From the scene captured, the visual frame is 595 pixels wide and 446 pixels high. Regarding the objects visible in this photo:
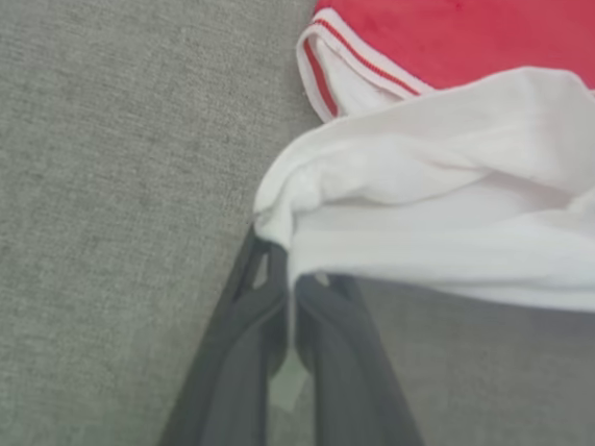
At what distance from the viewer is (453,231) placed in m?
0.11

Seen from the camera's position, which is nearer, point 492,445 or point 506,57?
point 492,445

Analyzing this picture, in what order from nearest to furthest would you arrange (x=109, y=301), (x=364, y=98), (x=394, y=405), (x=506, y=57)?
(x=394, y=405)
(x=109, y=301)
(x=364, y=98)
(x=506, y=57)

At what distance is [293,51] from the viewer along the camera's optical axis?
18.6 cm

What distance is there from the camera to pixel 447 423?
15.9cm

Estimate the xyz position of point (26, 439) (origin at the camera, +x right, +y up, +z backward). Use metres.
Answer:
(-0.069, -0.054, -0.134)

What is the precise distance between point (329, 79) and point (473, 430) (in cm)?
12.0

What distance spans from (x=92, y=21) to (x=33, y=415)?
124mm

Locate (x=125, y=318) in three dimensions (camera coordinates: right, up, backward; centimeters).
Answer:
(-4.8, -2.6, -14.5)

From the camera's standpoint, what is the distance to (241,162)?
16.6 cm

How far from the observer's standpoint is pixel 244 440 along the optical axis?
0.207ft

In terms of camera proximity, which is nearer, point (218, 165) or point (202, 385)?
point (202, 385)

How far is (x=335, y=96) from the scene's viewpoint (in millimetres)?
166

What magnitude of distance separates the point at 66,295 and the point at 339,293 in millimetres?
92

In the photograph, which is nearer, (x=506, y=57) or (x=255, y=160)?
(x=255, y=160)

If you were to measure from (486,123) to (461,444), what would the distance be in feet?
0.32

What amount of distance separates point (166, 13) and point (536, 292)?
15.1 centimetres

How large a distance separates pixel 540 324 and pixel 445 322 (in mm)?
36

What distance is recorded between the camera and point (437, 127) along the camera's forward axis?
0.12 meters

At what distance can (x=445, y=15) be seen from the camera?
0.20 metres

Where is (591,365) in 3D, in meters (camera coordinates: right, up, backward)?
(0.101, -0.049, -0.176)

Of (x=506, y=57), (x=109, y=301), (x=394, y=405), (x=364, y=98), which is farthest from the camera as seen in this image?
(x=506, y=57)

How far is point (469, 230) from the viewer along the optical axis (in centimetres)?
10.9
